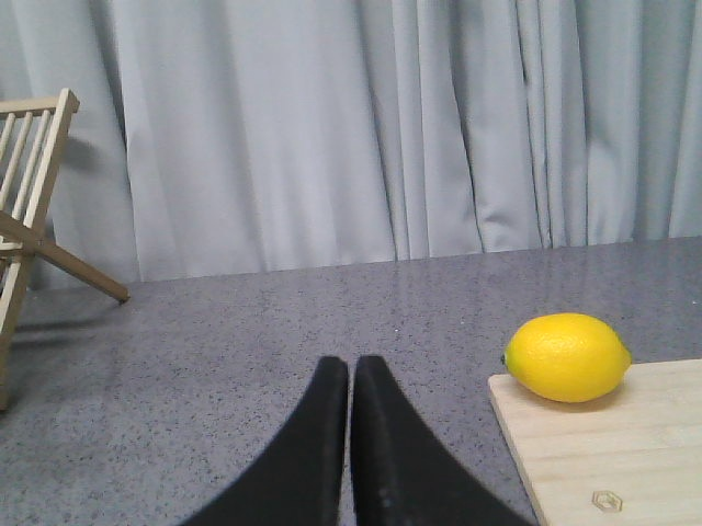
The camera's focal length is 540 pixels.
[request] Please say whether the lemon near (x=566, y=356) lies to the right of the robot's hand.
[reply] yes
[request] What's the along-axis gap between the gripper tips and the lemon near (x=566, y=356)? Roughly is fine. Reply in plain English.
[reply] The approach-axis offset between the TCP and the lemon near (x=566, y=356) is 0.23 metres.
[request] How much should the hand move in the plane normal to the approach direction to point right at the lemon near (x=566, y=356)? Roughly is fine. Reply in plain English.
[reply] To line the gripper up with the lemon near (x=566, y=356) in its own frame, it should move 0.16 metres to the right and 0.14 metres down.
